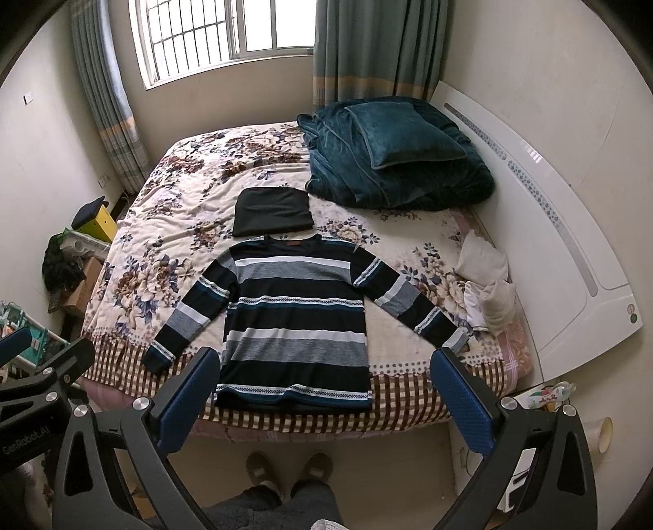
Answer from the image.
Can you tell how far the spot at (436, 313) is from the camera? Use a full sentence. -> From the viewpoint of this photo, the spot at (436, 313) is 29.6 in away.
Not the pixel distance, the real one: how far is the spot at (145, 288) from the spot at (275, 337)? Use a full sentence. -> From the spot at (145, 288) to the spot at (275, 337) it is 21.2 in.
Report the depth value at the spot at (129, 346). Use a full sentence. -> The range from the camera to the spot at (129, 346) is 25.0 in.
please estimate depth for the spot at (278, 129)
Use a full sentence. -> Relative to the camera, the spot at (278, 129) sits at a depth of 53.9 in.
Of the spot at (267, 343) and the spot at (519, 191), which is a longer way from the camera? Use a full sentence. -> Depth comparison of the spot at (267, 343) and the spot at (519, 191): the farther is the spot at (519, 191).
What's the camera's distance to the spot at (275, 337)? Use a full sentence. -> Looking through the camera, the spot at (275, 337) is about 26.9 in away.
